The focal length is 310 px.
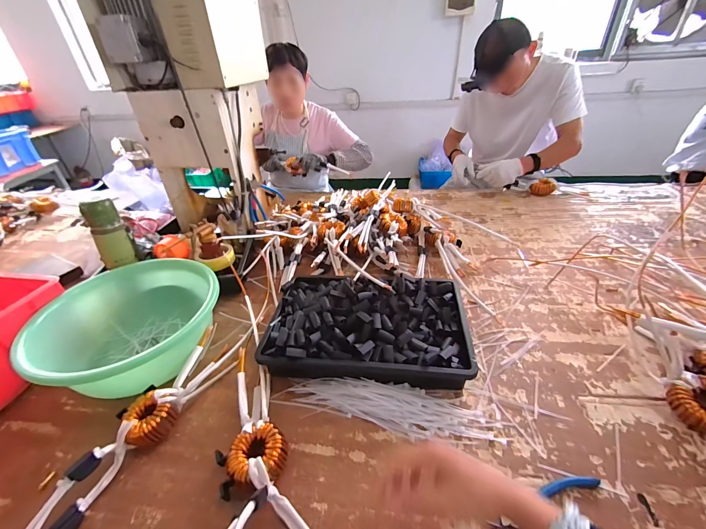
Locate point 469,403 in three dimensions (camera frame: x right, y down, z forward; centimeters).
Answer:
(18.7, 22.3, 50.5)

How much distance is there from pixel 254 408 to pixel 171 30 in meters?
0.789

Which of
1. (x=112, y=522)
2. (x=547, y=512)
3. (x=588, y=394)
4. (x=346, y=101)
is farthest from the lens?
(x=346, y=101)

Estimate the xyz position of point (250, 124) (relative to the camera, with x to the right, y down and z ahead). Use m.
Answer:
(-0.293, -0.401, 0.898)

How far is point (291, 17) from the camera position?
7.175 feet

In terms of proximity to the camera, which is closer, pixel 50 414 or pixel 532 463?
pixel 532 463

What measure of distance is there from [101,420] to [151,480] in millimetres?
159

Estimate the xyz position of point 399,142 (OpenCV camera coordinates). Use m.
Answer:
(0.398, -1.046, 2.692)

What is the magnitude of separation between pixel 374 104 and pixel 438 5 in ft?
2.419

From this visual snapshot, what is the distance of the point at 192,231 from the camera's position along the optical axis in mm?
735

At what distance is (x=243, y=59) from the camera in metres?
0.786

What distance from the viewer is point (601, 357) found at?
558mm

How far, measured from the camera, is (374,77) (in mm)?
2460

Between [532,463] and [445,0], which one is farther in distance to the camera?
[445,0]

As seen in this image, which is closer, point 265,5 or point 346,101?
point 265,5

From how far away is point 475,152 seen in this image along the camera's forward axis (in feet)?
4.601

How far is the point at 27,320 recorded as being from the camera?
55.0cm

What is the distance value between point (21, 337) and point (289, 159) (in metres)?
0.948

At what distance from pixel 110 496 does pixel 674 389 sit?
81.6 cm

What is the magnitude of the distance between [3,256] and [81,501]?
0.951 metres

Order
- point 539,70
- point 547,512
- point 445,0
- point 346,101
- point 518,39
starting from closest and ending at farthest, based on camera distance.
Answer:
point 547,512, point 518,39, point 539,70, point 445,0, point 346,101

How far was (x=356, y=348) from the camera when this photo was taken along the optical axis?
1.717ft

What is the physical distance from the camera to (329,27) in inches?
88.79
